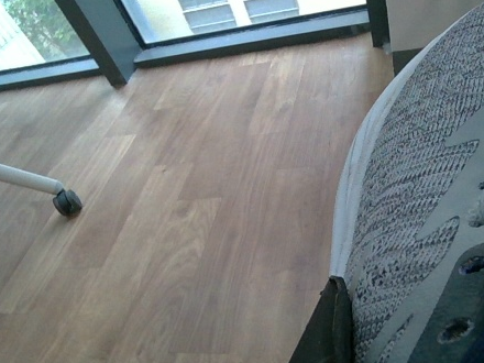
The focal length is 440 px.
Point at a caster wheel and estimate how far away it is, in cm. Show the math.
Position in the image: (65, 201)
Edges: (58, 193), (78, 213)
Apparent size = sqrt((78 - 58)^2 + (213 - 193)^2) = 28 px
True size ≈ 6.4 cm
Distance from the camera = focal length * true size / apparent size = 440 * 6.4 / 28 = 100.6 cm
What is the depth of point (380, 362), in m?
0.072
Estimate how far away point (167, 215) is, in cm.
93.1
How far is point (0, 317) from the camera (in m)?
0.849
